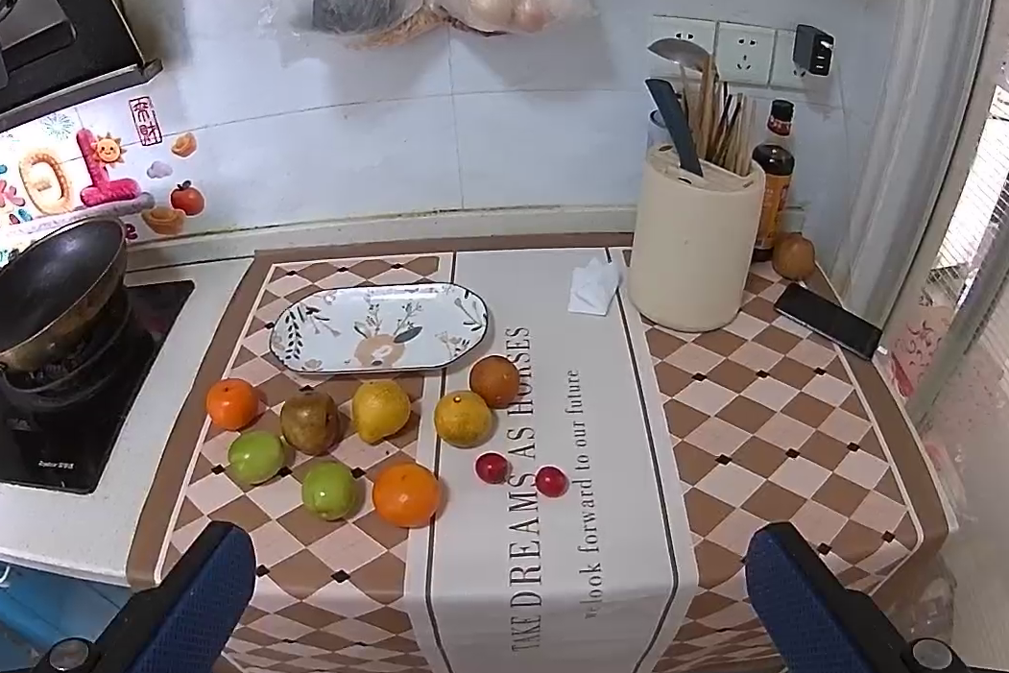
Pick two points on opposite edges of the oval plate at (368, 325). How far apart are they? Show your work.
Physical span ≈ 27.9 cm
Edge pixels: (271, 333), (487, 324)
Span in pixels = √((487 − 271)² + (333 − 324)²) = 216 px
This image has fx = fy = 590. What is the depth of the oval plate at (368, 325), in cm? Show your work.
Distance from the camera = focal length × physical span ÷ span in pixels = 590 × 27.9 ÷ 216 = 76.2 cm
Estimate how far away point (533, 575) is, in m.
0.512
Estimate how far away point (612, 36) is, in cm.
68.3
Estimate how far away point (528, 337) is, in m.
0.734
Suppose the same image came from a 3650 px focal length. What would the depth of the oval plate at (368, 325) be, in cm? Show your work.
Distance from the camera = focal length × physical span ÷ span in pixels = 3650 × 27.9 ÷ 216 = 471.5 cm
